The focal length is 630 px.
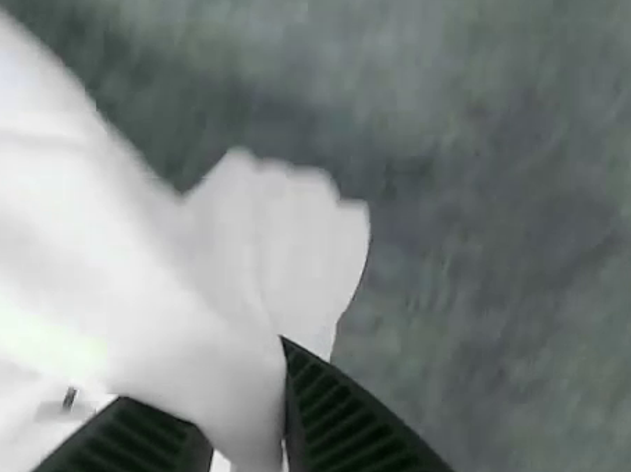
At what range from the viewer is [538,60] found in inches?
8.97

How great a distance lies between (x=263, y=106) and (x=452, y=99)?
0.217 feet

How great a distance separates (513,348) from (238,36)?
0.14 meters

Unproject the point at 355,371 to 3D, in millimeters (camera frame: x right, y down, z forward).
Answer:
(14, 47, 216)

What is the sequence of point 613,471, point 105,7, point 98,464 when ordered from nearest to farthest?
point 98,464 < point 105,7 < point 613,471

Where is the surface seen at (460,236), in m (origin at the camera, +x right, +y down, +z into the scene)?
(0.051, 0.000, 0.222)

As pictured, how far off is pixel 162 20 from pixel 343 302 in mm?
109

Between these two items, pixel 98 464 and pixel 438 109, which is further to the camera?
pixel 438 109

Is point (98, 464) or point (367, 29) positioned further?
point (367, 29)

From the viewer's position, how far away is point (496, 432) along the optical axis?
225 mm

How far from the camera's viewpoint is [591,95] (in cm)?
23.1

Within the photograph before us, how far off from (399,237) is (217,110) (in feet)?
0.25

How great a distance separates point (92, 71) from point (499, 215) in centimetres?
14.6

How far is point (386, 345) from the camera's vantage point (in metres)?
0.22

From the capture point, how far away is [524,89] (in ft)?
0.74

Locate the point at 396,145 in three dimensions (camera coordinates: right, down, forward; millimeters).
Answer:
(28, -31, 218)

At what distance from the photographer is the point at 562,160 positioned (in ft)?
0.75

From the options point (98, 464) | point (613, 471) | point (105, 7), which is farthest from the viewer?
point (613, 471)

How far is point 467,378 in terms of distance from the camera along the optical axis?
223mm

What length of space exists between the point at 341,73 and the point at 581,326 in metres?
0.12

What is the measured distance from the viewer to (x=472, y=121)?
8.78 inches

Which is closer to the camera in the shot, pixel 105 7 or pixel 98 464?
pixel 98 464

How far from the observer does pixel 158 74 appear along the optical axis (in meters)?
0.20
